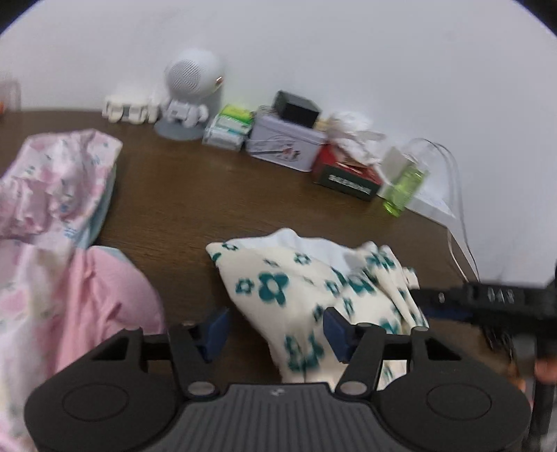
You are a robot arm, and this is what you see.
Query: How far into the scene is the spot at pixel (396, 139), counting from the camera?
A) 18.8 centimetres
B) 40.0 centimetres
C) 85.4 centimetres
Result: B
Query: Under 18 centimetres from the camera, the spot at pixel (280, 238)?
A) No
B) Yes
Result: A
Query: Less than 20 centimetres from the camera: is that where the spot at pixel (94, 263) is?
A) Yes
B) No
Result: A
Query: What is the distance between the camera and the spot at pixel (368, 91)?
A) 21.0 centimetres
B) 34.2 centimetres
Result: B
